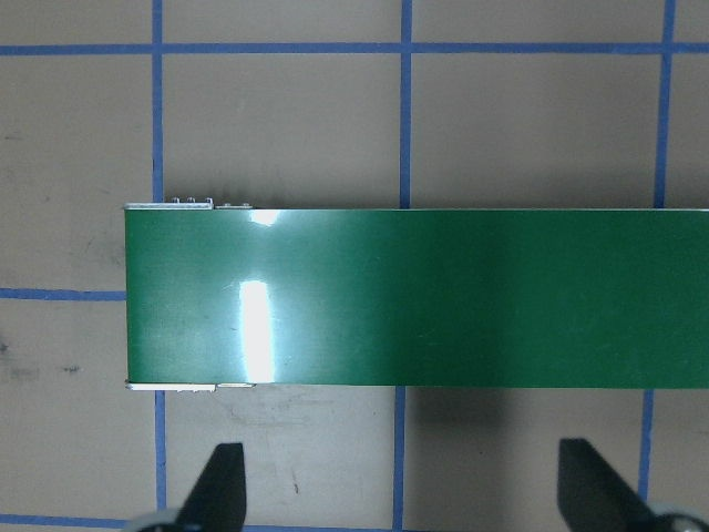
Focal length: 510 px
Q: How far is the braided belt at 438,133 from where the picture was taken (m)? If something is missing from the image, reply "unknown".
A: unknown
Q: How far from the camera would you say the green conveyor belt at 420,295 is (m)? If something is missing from the image, reply "unknown".
A: 0.431 metres
Q: is the spot at 664,436 closer than 0.21 metres to the camera
A: no
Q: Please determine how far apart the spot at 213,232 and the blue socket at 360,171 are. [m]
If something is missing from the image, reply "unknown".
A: unknown
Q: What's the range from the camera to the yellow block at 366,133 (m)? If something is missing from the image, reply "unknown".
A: unknown
Q: distance between the spot at 110,191 and the spot at 574,133 (m)?
A: 0.456 metres
